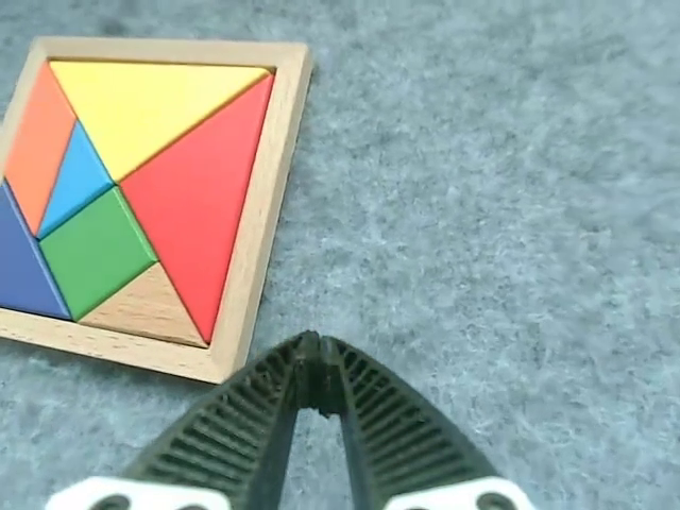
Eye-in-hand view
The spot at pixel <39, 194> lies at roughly 17.6 cm from the camera.
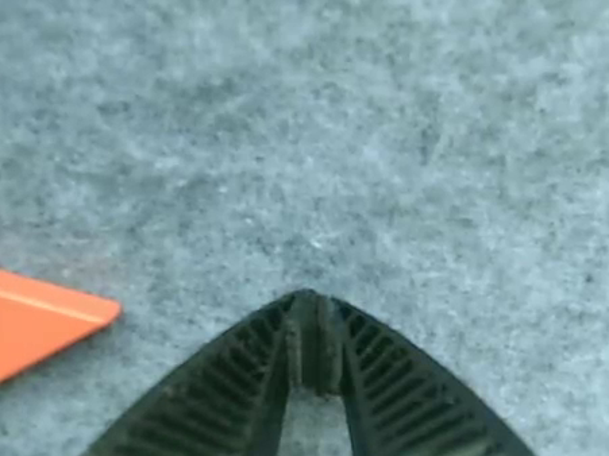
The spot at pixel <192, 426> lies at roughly 8.9 cm from the camera.
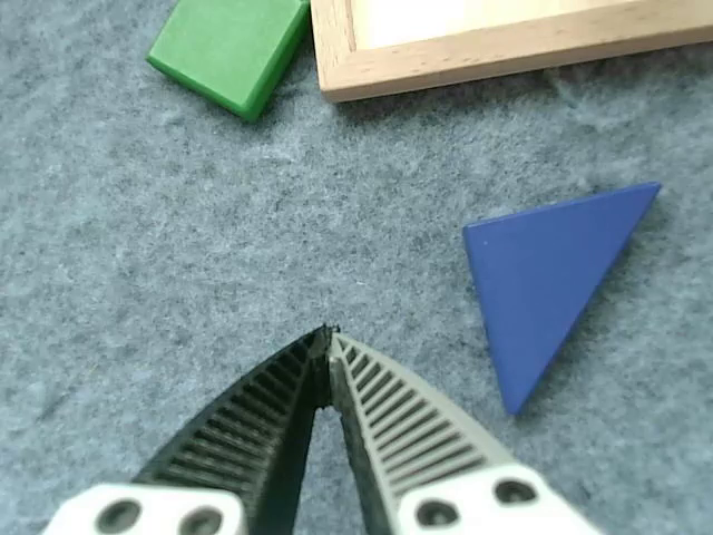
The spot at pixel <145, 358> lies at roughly 14.4 cm from the camera.
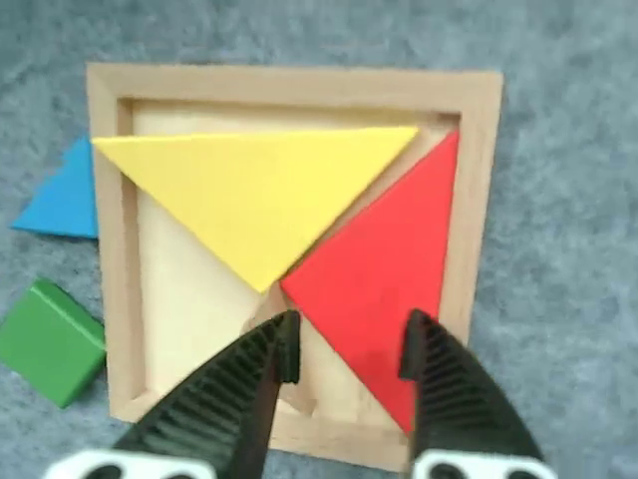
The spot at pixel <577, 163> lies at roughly 12.6 cm from the camera.
